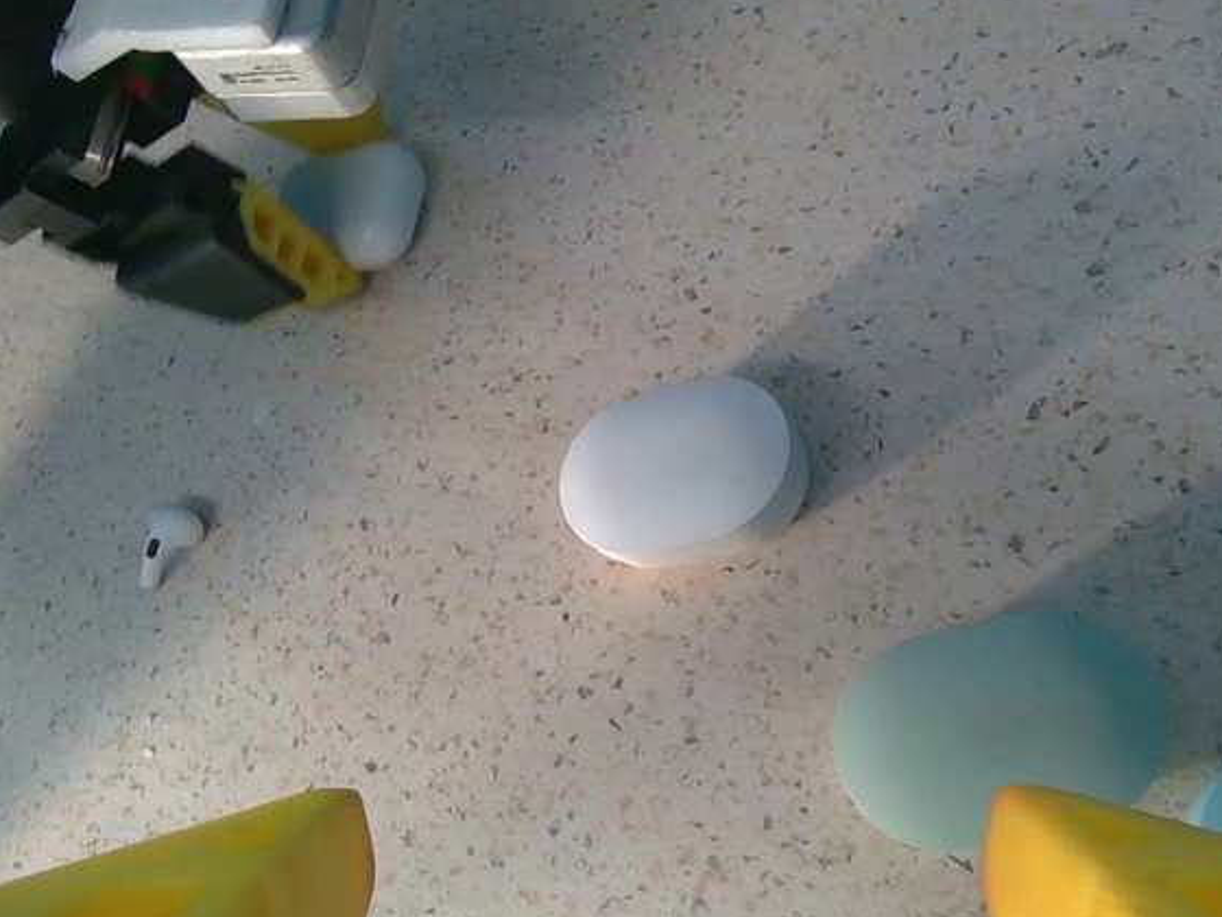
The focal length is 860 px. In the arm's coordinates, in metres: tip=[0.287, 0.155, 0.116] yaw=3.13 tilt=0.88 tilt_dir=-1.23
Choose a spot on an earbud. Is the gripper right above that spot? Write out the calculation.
Earbud: pixel (175, 529)
Going straight down, the gripper lands at: (865, 826)
Error right in the picture ≈ -0.222 m
Error up in the picture ≈ 0.096 m
Picture right, in the arm's axes = (cos(yaw), sin(yaw)) = (cos(3.13), sin(3.13)) = (-1.000, 0.012)
Picture up, in the arm's axes = (-sin(yaw), cos(yaw)) = (-0.012, -1.000)
Move = error right · picture right + error up · picture up = -0.222 · (-1.000, 0.012) + 0.096 · (-0.012, -1.000) = (0.221, -0.099) m
New position = tip + move = (0.287, 0.155) + (0.221, -0.099) = (0.508, 0.056) m
Distance to move = √(0.221² + (-0.099)²) = 0.242 m
Lined up (within 0.02 m)? 0.242 ≥ 0.02, so no
